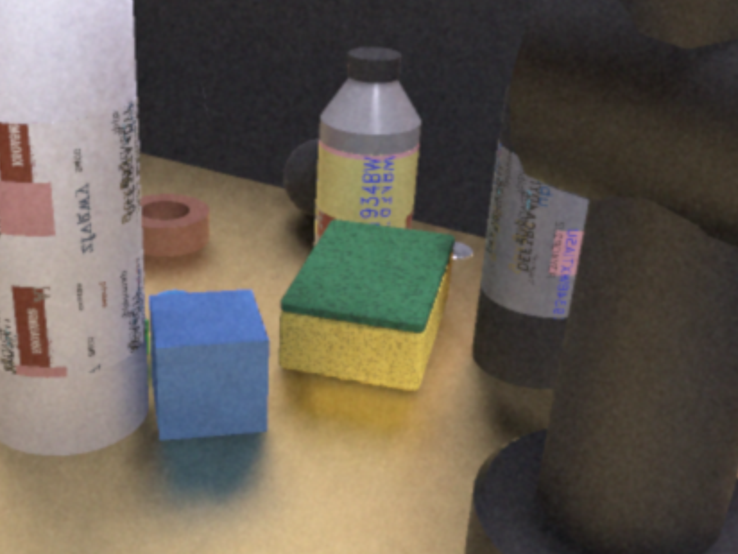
(1) Is it the spot at column 135, row 126 or the sponge at column 368, row 303 that's closer to the camera?
Solution: The spot at column 135, row 126
(2) Measure the sponge at column 368, row 303 to the cube at column 208, row 364, straight line. No need to be exact.
Solution: 95 mm
(3) Tell me the distance from the viewpoint to the cube at column 208, row 364. No need to be exact.
Solution: 433 mm
(4) What's the depth to the spot at column 617, row 429? No need to be exact.
Solution: 330 mm
